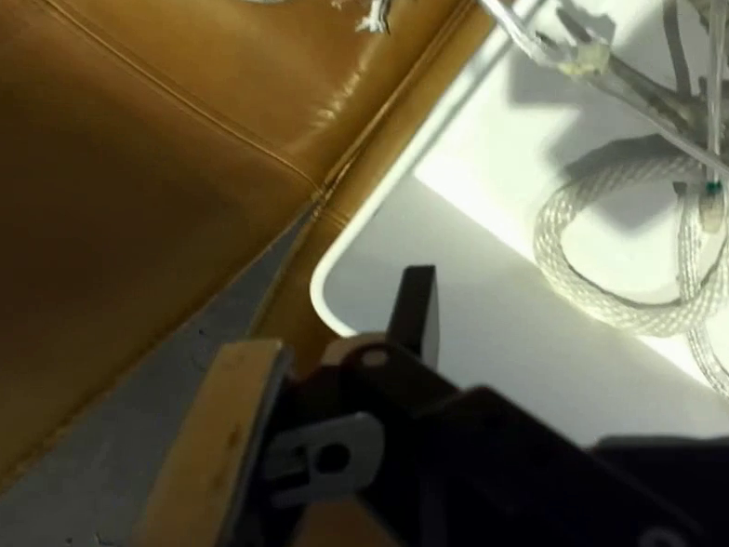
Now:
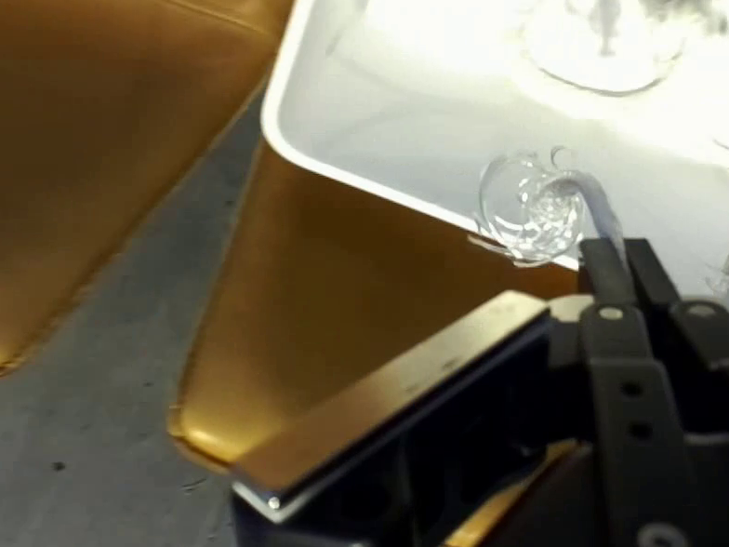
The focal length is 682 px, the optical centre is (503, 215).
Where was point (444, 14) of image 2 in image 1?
[487, 195]
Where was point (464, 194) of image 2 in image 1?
hidden
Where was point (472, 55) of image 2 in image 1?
[505, 239]
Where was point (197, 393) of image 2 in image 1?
out of view
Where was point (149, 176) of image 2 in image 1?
[156, 307]
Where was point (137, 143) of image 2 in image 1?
[151, 268]
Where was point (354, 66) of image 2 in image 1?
[395, 230]
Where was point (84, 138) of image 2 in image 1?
[96, 252]
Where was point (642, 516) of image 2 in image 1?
on the gripper
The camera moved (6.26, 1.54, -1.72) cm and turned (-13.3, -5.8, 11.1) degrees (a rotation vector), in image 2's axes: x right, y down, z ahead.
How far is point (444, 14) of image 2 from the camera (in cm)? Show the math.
Same point in image 1: (487, 195)
Lens distortion: small
Without the rotation = (487, 195) rotated by (13.3, 5.8, -11.1) degrees = (537, 30)
Shift in x = 537 - 444 = 93 px
Pixels from centre = 537 - 503 = 34 px
Depth = (focal length * move right - pixels from centre * move ahead) / shift = (682 * 6.26 - 34 * (-1.72)) / 93 = (4269.32 - (-58.48)) / 93 = 4327.8 / 93 = 46.5 cm
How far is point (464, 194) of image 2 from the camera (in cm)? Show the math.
Same point in image 1: hidden, so can't triangulate
Depth ≈ 38.2 cm
